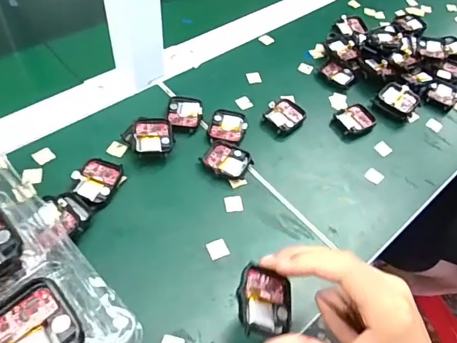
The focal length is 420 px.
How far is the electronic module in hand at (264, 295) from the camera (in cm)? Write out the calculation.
Edges: (261, 266), (261, 336)
Physical size ≈ 4.6 cm
Size in the image = 336 - 266 = 70 px
Depth = focal length × physical size / size in the image = 420 × 4.6 / 70 = 27.6 cm
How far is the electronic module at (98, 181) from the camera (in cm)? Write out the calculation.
Edges: (120, 164), (91, 207)
Physical size ≈ 4.7 cm
Size in the image = √((120 - 91)² + (207 - 164)²) = 52 px
Depth = focal length × physical size / size in the image = 420 × 4.7 / 52 = 38.0 cm
